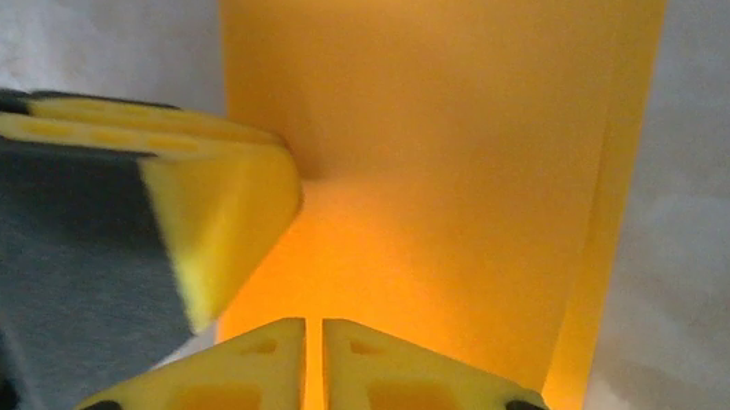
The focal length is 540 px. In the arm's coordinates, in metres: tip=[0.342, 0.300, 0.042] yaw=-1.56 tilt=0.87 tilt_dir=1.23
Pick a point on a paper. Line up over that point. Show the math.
Paper: at (422, 121)
Going straight down, the gripper lands at: (420, 291)
Error right in the image ≈ 0.000 m
Error up in the image ≈ 0.036 m
Image right, in the arm's axes = (cos(yaw), sin(yaw)) = (cos(-1.56), sin(-1.56)) = (0.011, -1.000)
Image up, in the arm's axes = (-sin(yaw), cos(yaw)) = (1.000, 0.011)
Move = error right · image right + error up · image up = 0.000 · (0.011, -1.000) + 0.036 · (1.000, 0.011) = (0.036, 0.000) m
Goal = tip + move = (0.342, 0.300) + (0.036, 0.000) = (0.378, 0.300) m
Length of the move = √(0.036² + 0.000²) = 0.036 m
Lined up to begin with (within 0.02 m)? 0.036 ≥ 0.02, so no
